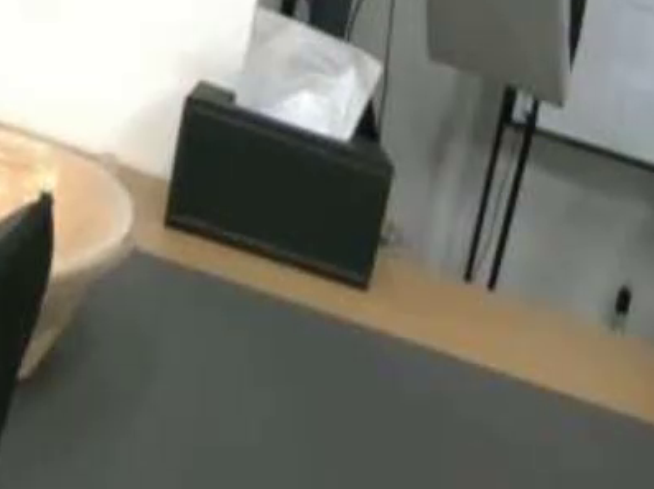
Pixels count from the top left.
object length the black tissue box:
19.1 cm.
